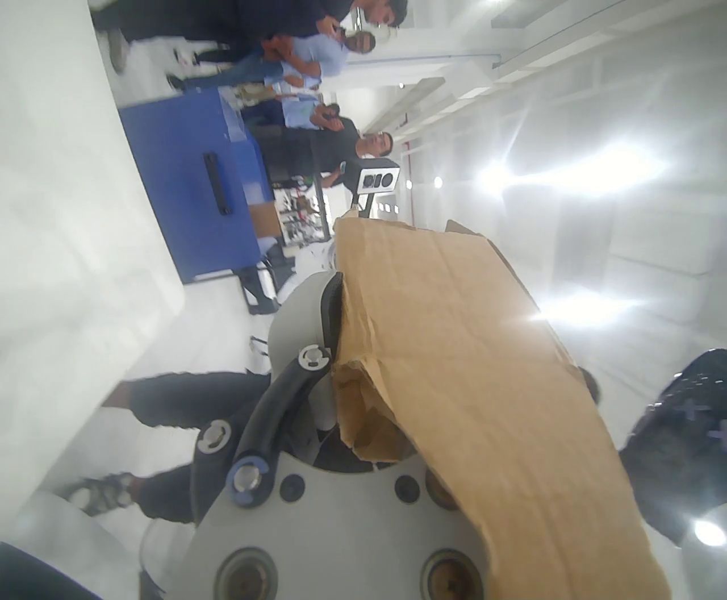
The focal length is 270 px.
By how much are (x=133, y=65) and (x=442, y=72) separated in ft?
16.18

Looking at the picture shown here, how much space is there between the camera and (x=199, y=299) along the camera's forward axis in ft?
6.95

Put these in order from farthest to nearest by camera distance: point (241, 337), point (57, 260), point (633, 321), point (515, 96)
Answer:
point (515, 96) > point (633, 321) > point (241, 337) > point (57, 260)

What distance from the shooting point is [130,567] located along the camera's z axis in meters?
0.60

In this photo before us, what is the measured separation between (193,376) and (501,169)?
6.07 m

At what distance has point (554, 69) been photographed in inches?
157.31

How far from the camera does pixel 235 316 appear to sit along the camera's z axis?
2917mm

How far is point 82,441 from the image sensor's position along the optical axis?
906mm

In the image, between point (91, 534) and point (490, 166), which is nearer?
point (91, 534)

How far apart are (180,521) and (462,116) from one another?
7.11m

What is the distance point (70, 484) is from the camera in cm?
80.8

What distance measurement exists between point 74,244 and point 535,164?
5962 mm

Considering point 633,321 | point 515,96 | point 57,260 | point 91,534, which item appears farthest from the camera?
point 515,96

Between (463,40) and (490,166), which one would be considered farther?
(490,166)

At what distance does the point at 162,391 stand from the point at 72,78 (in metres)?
0.88

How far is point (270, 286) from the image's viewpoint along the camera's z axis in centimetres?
337.8

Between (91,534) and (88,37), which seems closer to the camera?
(88,37)

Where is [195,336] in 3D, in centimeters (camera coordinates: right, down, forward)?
(-114.8, 27.2, 194.8)

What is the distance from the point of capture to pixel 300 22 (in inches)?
49.66

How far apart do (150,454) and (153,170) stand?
1.32 metres

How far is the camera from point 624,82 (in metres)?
3.15

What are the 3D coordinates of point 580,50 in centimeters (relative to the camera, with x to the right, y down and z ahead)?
(331.7, -363.2, 351.2)

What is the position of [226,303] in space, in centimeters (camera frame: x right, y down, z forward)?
(-128.7, 3.8, 273.0)
